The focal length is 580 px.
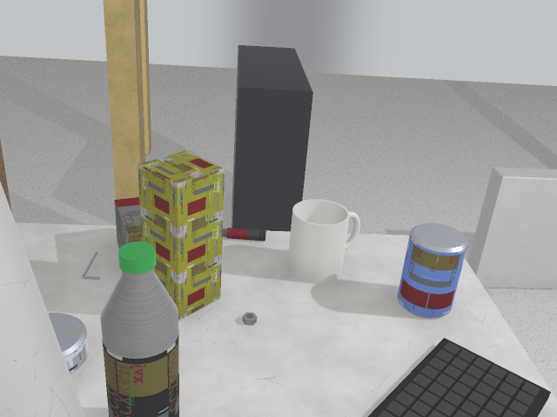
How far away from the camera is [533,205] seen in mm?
2092

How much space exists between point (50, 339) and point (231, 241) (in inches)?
26.71

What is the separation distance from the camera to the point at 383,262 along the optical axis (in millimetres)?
892

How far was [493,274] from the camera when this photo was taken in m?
2.22

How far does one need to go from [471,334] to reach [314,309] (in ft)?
0.67

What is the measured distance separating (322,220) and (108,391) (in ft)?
1.44

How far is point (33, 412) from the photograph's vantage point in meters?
0.23

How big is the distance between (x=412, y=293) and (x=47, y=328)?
59.9 cm

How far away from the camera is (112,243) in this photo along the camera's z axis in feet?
2.90

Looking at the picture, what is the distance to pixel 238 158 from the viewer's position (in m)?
1.98

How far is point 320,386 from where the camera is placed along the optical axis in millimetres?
648

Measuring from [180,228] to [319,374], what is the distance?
9.21 inches

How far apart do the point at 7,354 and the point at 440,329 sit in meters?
0.63

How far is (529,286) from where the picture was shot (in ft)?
7.41

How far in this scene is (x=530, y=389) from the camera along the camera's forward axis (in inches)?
25.32

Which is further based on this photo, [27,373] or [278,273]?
[278,273]

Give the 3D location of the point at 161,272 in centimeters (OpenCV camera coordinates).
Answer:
(-14.7, 8.0, 72.4)

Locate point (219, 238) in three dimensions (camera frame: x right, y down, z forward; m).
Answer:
(-0.075, 0.038, 0.733)

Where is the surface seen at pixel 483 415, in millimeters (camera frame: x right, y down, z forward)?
(214, 217, 604)
